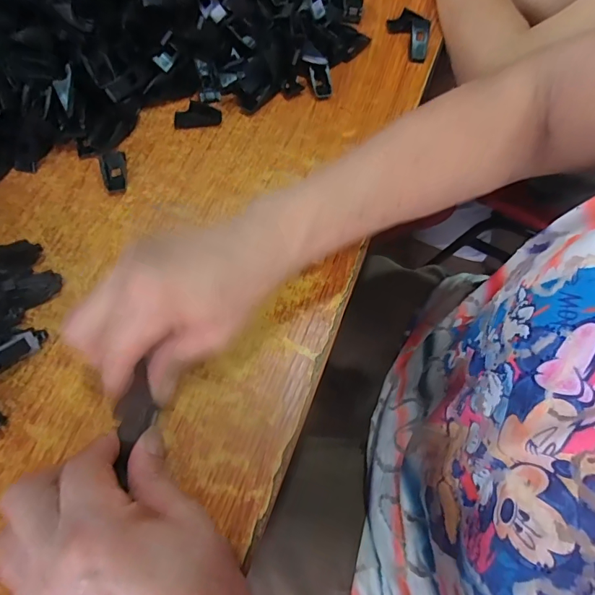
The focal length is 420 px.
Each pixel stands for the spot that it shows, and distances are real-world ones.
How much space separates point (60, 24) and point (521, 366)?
0.41 m

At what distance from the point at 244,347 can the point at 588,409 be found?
194 mm

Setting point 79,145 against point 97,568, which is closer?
point 97,568

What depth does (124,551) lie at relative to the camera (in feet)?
0.57

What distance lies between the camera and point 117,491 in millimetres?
197

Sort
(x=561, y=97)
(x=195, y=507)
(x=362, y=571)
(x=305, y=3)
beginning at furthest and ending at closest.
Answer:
1. (x=305, y=3)
2. (x=362, y=571)
3. (x=561, y=97)
4. (x=195, y=507)

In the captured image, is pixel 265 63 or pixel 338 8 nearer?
pixel 265 63

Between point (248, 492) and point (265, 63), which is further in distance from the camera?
point (265, 63)

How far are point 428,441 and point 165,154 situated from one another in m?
0.32

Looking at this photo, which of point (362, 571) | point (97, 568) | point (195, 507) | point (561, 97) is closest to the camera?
point (97, 568)

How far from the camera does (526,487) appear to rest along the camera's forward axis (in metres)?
0.20

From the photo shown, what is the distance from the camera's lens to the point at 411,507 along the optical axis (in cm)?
33.8

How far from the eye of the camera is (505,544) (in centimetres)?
20.0

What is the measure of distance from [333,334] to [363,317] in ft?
0.57

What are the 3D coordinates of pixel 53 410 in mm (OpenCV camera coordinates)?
(-156, 72, 267)

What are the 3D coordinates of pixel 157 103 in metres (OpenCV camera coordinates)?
(-0.128, -0.177, 0.380)

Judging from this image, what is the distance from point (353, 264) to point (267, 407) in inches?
4.91

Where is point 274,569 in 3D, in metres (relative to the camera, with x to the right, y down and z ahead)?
(-0.019, 0.224, 0.344)

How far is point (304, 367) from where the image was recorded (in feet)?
0.92

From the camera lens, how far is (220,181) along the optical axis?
0.35 meters

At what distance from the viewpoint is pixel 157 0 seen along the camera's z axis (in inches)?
13.14

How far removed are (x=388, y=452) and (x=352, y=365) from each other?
129 millimetres

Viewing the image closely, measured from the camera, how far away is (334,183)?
25.8cm
